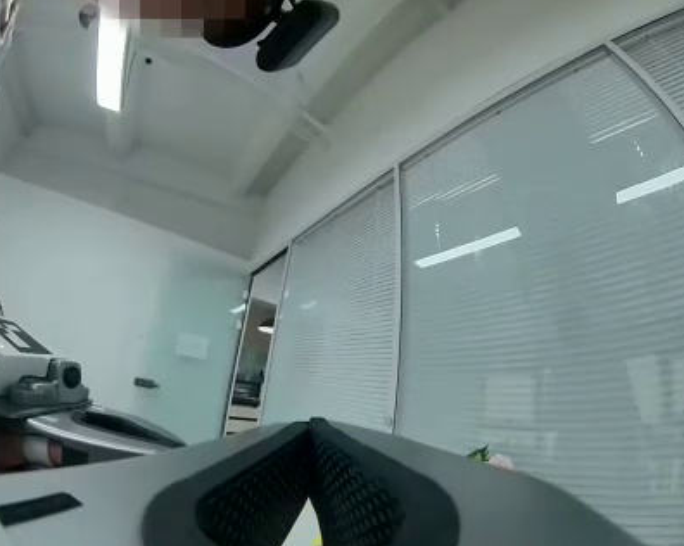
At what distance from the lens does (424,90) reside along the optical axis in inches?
53.83

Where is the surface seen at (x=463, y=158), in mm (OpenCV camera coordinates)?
(517, -485, 1030)

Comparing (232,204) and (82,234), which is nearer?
(82,234)

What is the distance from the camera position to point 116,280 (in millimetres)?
1908

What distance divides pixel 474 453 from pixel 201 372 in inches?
94.54

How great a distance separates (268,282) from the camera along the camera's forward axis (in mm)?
2484

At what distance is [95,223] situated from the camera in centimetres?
189.8

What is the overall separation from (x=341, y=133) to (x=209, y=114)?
1337mm

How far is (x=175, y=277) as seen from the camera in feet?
7.46

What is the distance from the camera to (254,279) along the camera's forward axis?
2778 millimetres

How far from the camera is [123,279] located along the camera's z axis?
6.404 ft

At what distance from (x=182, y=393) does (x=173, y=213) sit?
1.86 m

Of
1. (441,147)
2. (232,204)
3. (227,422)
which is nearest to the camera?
(441,147)

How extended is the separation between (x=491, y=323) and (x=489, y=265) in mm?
192

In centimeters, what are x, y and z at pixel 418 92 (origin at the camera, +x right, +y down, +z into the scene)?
(47.7, -107.9, 140.2)

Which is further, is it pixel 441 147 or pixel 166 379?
pixel 166 379

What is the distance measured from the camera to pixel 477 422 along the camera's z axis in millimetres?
658

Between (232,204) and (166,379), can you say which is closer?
(166,379)

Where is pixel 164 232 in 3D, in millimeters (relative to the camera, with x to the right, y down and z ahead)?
(-1810, -448, 2331)

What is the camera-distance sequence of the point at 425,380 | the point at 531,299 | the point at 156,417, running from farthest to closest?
the point at 156,417
the point at 425,380
the point at 531,299

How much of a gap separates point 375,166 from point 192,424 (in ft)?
8.59

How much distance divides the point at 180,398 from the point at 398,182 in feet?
8.14

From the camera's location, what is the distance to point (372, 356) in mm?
1054
